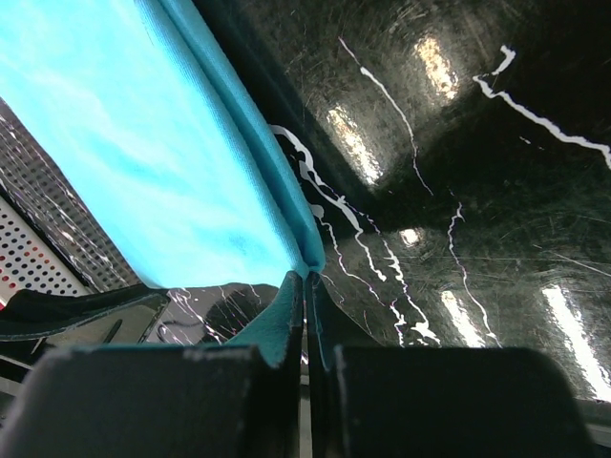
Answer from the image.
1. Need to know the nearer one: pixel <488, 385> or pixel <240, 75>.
pixel <488, 385>
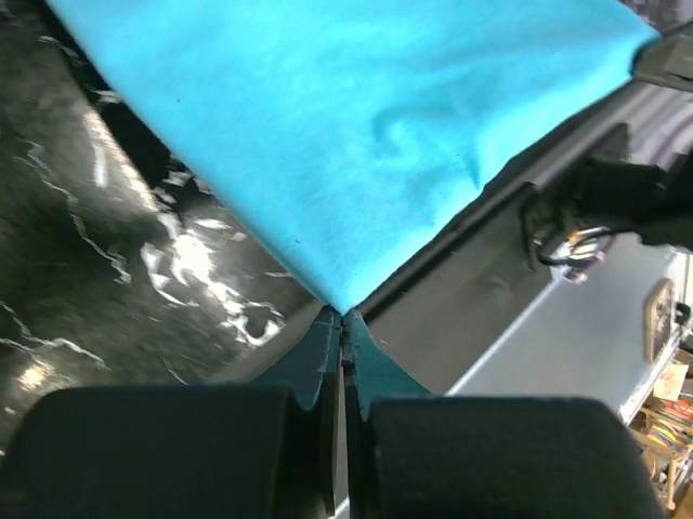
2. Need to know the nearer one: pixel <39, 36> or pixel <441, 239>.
pixel <39, 36>
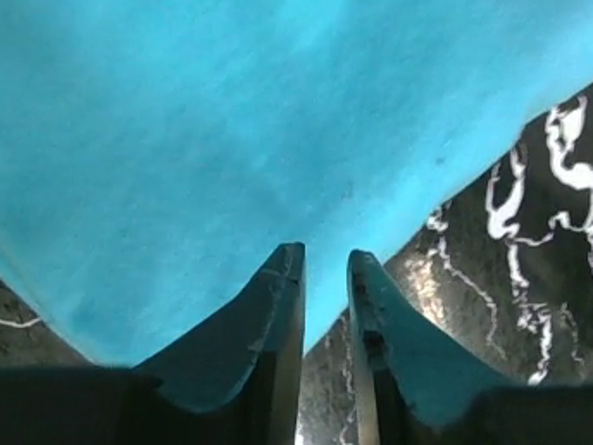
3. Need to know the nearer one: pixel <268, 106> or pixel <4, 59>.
pixel <4, 59>
